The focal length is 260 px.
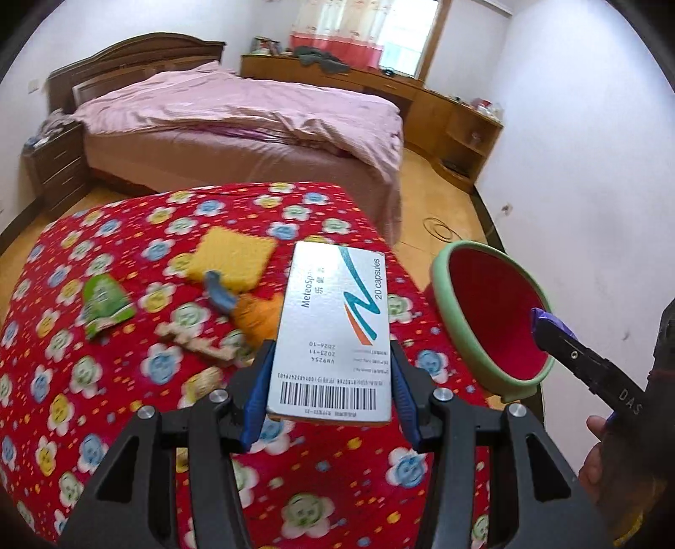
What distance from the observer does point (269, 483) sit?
5.37 inches

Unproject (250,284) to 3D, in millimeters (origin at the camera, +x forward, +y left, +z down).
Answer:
(239, 80, 5)

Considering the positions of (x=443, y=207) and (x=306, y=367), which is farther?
(x=443, y=207)

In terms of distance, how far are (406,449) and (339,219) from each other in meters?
0.301

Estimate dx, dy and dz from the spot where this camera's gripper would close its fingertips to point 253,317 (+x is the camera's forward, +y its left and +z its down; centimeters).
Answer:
(5.4, 5.9, -0.7)

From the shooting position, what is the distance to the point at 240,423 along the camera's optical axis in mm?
68

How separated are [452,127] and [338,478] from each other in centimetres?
290.4

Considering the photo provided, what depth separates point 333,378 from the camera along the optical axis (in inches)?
3.79

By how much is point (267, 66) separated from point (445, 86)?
2268 mm

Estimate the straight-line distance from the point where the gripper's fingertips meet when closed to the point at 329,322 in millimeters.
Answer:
26

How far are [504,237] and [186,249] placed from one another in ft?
5.833

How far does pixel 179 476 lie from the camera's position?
0.120 metres

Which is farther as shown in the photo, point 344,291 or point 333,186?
point 333,186

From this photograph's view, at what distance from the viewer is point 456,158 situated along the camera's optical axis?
2.314m

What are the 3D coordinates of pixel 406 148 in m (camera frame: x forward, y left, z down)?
(2.712, -0.852, -1.542)

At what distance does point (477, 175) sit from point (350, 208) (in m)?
2.364

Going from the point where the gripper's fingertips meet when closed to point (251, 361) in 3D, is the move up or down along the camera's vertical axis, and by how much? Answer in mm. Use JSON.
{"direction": "down", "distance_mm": 33}

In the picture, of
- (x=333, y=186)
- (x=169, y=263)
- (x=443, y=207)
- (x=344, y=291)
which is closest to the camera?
(x=344, y=291)

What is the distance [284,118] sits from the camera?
2.651 ft

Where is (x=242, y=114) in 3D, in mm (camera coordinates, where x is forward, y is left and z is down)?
(829, 364, -653)

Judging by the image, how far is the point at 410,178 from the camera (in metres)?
2.071

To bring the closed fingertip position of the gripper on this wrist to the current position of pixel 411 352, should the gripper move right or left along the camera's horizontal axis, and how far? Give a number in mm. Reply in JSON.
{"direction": "right", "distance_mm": 75}

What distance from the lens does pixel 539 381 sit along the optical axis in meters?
0.239

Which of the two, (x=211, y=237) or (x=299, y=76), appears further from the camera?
(x=299, y=76)

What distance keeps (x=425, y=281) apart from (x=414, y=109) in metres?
2.342

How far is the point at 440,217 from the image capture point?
1704mm

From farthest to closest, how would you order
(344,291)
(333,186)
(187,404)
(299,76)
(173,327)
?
(299,76)
(333,186)
(173,327)
(187,404)
(344,291)
